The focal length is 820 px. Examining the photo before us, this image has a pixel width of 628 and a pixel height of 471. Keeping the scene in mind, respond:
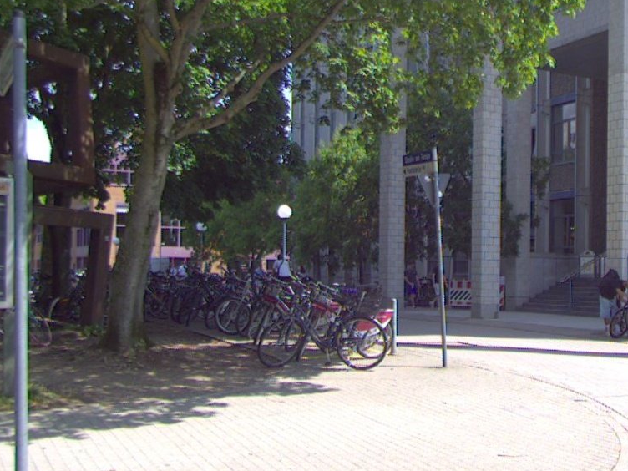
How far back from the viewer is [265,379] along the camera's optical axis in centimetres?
989

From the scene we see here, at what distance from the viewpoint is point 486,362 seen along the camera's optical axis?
1144 cm

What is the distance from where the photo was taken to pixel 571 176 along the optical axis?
34.8 m

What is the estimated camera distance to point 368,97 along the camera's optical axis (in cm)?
1337

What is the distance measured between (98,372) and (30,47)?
261 inches

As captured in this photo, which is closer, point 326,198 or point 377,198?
point 377,198

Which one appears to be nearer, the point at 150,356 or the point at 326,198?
the point at 150,356

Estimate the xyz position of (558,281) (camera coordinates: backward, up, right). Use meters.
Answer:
(-29.78, -1.66, 9.13)

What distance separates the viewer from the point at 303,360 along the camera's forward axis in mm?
11157

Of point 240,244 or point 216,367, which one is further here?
point 240,244

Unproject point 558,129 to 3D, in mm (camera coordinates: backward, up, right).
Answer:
(-37748, 4815, 11531)

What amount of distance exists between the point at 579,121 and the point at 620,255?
61.3ft

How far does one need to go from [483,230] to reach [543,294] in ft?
24.9

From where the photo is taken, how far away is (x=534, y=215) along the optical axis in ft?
122

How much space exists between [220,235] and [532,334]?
36.9 metres

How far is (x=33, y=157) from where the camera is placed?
13.9m

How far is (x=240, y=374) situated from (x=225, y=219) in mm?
42765

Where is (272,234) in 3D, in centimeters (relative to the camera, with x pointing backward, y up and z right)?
(-4689, 6, -219)

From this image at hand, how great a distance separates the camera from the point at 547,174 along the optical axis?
3734 cm

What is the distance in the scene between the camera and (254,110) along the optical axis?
59.4 ft

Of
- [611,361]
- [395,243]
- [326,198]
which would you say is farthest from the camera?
[326,198]

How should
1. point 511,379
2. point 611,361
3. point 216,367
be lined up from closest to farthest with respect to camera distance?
point 511,379 → point 216,367 → point 611,361

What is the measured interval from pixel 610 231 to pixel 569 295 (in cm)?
1034
